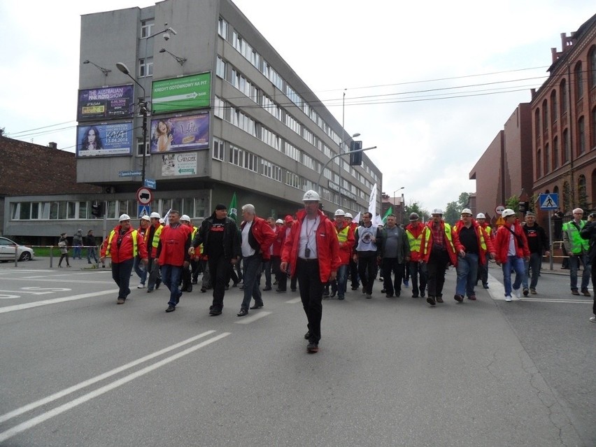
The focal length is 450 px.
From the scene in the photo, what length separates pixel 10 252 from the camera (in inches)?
946

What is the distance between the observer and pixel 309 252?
18.1 ft

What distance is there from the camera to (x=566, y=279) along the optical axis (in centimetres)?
1473

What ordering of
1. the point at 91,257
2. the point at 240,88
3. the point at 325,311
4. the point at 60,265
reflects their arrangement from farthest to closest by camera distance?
1. the point at 240,88
2. the point at 91,257
3. the point at 60,265
4. the point at 325,311

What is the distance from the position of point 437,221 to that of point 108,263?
1987 centimetres

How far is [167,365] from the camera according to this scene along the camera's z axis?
4617 mm

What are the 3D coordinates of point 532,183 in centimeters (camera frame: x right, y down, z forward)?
(2492, -423, 4741)

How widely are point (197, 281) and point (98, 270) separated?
300 inches

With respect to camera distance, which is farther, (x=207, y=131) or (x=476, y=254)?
(x=207, y=131)

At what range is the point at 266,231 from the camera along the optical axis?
7.74 m

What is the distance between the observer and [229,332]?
618 cm

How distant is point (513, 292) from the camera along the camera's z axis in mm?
10797

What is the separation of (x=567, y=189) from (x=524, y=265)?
20.9 meters

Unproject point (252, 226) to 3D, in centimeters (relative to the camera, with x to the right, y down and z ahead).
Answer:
(-79, 6, 780)

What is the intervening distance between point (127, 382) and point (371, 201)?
54.7ft

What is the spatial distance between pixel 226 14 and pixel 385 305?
27732 mm

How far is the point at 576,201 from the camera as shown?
2448cm

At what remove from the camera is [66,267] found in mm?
20953

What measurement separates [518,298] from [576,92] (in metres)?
30.8

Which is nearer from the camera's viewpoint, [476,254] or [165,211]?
[476,254]

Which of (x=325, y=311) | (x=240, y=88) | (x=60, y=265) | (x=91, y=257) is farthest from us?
(x=240, y=88)

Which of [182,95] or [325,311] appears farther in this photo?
[182,95]

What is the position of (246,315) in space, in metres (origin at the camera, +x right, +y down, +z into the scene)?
(-0.87, 1.56, 7.53)
